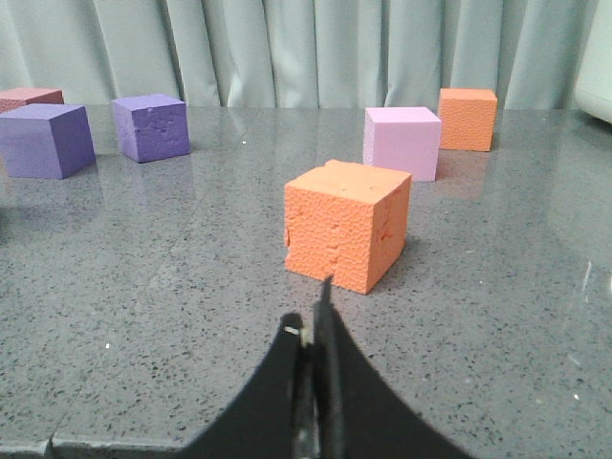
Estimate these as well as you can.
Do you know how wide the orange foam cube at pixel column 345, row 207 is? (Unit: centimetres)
8.2 centimetres
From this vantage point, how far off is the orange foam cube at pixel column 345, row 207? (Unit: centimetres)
26.8 centimetres
